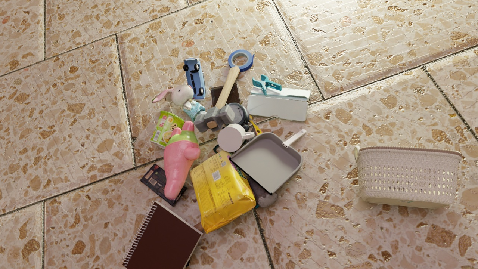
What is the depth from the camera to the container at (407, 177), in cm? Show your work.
Edges: (358, 174), (457, 180)
Real size across the line of sight ≈ 25.5 cm
Apparent size = √((457 − 358)² + (180 − 174)²) = 99 px
Focal length ≈ 340 px
Depth = focal length × real size ÷ apparent size = 340 × 25.5 ÷ 99 = 87.6 cm
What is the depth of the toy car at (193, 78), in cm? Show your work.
Edges: (189, 57), (200, 99)
Real size across the line of sight ≈ 15.2 cm
Apparent size = √((200 − 189)² + (99 − 57)²) = 43 px
Depth = focal length × real size ÷ apparent size = 340 × 15.2 ÷ 43 = 120.2 cm
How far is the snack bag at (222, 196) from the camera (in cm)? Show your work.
Edges: (195, 226), (252, 192)
Real size across the line of sight ≈ 19.1 cm
Apparent size = √((252 − 195)² + (226 − 192)²) = 66 px
Depth = focal length × real size ÷ apparent size = 340 × 19.1 ÷ 66 = 98.4 cm
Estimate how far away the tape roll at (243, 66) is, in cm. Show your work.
Edges: (227, 60), (253, 60)
Real size across the line of sight ≈ 9.3 cm
Apparent size = 253 − 227 = 26 px
Depth = focal length × real size ÷ apparent size = 340 × 9.3 ÷ 26 = 121.6 cm
